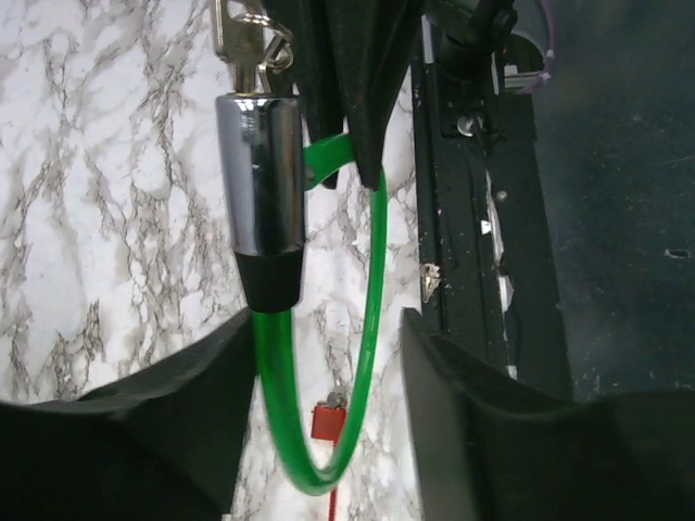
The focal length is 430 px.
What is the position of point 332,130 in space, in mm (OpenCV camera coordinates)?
(-7, -52, 163)

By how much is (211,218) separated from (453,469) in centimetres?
48.4

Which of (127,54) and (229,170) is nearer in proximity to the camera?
(229,170)

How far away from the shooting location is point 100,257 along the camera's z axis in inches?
20.12

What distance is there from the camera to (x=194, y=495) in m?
0.086

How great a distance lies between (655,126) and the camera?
50.4cm

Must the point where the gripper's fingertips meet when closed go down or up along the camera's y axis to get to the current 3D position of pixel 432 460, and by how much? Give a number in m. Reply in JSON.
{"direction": "down", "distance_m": 0.026}

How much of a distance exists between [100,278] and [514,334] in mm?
480

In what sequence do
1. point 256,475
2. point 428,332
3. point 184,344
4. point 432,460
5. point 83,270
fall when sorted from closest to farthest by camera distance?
point 432,460
point 428,332
point 256,475
point 184,344
point 83,270

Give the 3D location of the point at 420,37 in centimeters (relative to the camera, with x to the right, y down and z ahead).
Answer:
(9.1, -29.6, 54.7)

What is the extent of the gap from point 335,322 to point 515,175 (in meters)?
0.273

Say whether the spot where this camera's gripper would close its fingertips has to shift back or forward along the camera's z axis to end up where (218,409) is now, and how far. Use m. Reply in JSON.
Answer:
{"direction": "back", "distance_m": 0.048}

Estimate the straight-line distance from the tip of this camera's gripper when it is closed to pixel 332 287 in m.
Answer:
0.333

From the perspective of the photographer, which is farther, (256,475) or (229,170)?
(256,475)

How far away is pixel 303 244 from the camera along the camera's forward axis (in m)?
0.113

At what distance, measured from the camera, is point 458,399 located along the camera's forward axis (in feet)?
0.245

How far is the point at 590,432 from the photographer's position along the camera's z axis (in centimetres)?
4.0

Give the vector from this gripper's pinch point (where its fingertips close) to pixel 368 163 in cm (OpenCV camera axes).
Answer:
(1.4, -5.9, 1.9)

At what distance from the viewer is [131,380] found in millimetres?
85

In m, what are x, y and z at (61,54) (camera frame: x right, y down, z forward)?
(-0.411, -0.300, 0.598)

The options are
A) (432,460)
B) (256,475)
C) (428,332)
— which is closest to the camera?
(432,460)

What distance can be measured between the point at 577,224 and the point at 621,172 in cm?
8.7

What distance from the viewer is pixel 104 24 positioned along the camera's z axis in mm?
607

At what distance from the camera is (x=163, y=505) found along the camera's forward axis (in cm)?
7.3

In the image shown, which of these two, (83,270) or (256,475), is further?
(83,270)

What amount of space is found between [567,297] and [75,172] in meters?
0.618

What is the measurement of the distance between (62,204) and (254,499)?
1.401 feet
